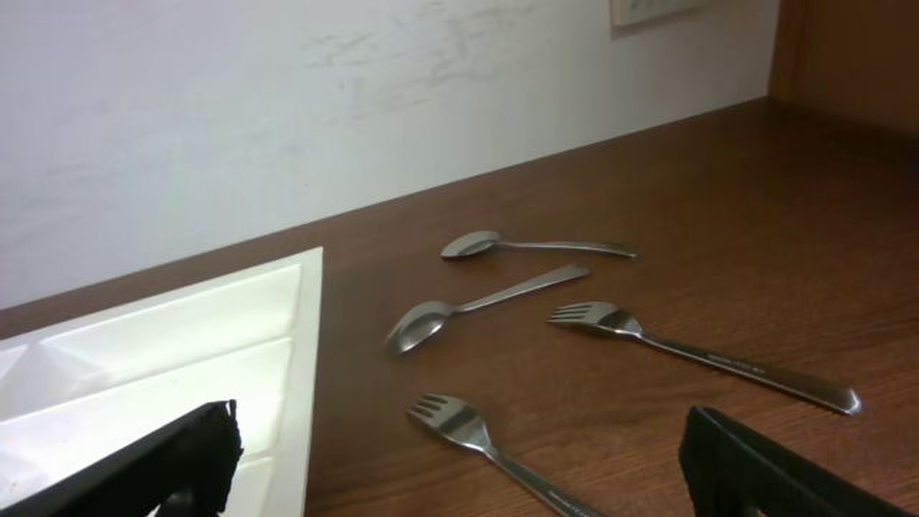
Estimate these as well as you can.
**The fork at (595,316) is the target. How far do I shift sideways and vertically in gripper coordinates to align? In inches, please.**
right 4.1 in; down 4.6 in

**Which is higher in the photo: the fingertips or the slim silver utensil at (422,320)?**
the slim silver utensil at (422,320)

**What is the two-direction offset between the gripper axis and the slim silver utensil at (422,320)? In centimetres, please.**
left 2.9 cm; down 14.3 cm

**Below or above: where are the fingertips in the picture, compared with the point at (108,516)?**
above

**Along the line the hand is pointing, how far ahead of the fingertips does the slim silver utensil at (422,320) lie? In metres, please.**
0.267 m

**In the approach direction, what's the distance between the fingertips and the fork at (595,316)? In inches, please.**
9.1 in

